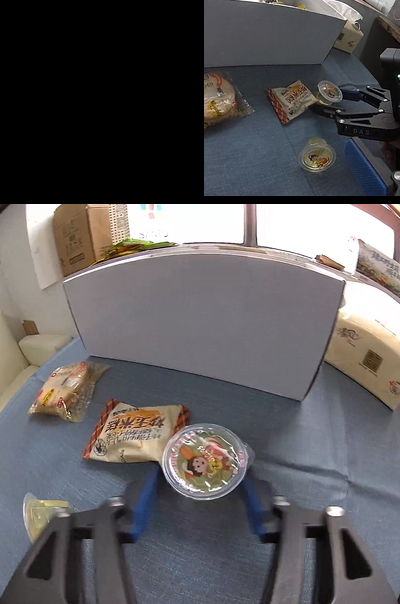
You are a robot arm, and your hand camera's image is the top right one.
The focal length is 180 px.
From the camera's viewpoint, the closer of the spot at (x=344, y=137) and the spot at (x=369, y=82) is the spot at (x=344, y=137).
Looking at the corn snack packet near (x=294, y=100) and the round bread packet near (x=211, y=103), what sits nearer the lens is the round bread packet.
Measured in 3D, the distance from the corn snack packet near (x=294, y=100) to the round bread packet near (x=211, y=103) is 12.2 cm.
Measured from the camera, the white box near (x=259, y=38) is 26.1 cm away.
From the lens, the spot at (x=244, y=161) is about 19.4 cm away.
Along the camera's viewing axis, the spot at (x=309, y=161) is 21.5 cm out.
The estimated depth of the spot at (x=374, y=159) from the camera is 9.1 cm.
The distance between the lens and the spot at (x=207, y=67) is 25.5 cm.
